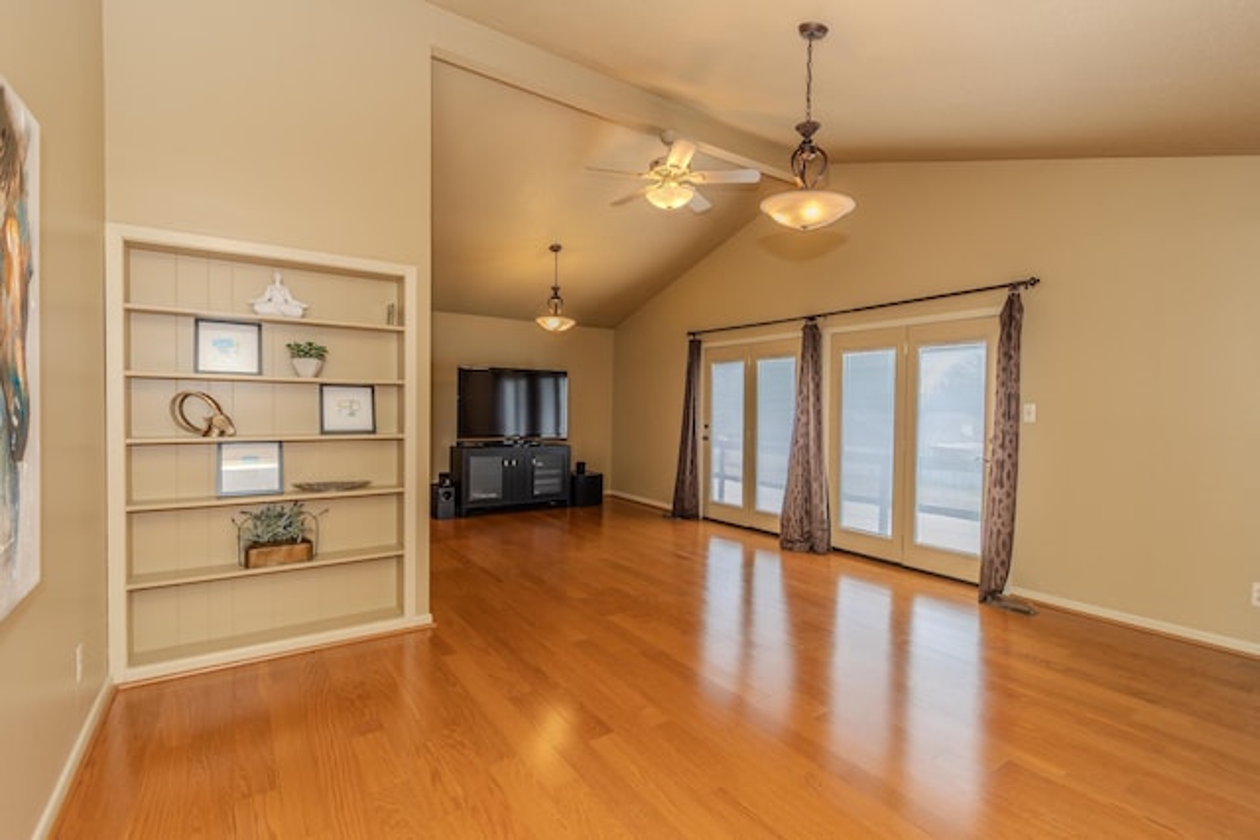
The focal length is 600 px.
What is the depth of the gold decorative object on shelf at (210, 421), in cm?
309.2
